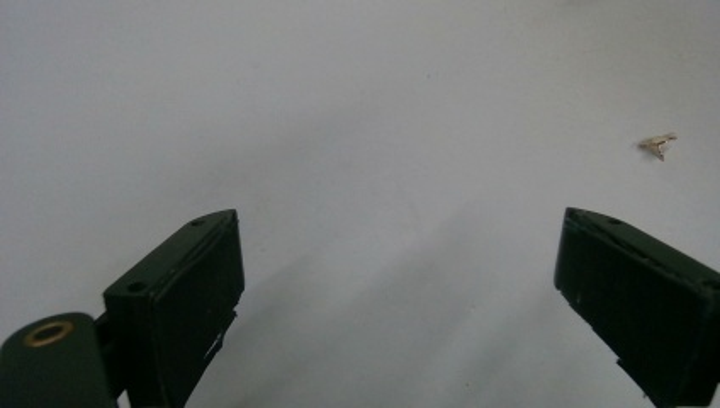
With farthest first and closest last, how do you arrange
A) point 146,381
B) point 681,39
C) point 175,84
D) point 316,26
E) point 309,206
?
point 681,39 → point 316,26 → point 175,84 → point 309,206 → point 146,381

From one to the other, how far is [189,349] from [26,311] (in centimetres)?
8.2

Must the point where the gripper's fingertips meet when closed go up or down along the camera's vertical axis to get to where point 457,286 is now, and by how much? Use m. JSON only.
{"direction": "down", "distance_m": 0.021}

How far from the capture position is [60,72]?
0.544ft

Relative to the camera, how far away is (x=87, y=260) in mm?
121

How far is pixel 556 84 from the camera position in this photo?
188 mm

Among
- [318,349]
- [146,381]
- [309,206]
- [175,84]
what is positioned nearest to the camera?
[146,381]

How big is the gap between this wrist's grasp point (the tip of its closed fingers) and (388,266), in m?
0.021

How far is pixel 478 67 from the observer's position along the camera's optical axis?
0.190m

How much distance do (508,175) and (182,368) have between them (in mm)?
135

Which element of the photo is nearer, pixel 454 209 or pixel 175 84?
pixel 454 209

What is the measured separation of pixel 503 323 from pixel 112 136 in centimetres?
16.4

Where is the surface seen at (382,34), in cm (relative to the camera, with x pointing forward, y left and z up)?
(19.8, -1.2, 9.1)

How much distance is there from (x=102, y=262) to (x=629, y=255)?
0.483ft

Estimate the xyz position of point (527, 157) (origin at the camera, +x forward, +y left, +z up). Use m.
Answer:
(0.160, -0.073, 0.020)

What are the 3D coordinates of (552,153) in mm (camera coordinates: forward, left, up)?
(162, -85, 22)

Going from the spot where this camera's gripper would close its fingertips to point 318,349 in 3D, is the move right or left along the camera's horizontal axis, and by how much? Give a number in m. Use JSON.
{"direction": "left", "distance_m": 0.022}

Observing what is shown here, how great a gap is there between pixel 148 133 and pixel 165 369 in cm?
11.9

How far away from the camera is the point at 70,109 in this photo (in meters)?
0.154

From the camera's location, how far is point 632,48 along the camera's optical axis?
0.210 metres

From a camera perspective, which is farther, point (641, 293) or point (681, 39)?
point (681, 39)

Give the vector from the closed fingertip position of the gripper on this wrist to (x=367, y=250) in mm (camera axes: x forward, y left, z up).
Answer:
(18, 7, -9)

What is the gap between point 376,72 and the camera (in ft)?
0.596

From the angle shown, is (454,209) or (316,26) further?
(316,26)

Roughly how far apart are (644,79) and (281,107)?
192 millimetres

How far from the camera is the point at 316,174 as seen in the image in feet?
0.482

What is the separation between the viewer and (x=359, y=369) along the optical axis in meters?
0.111
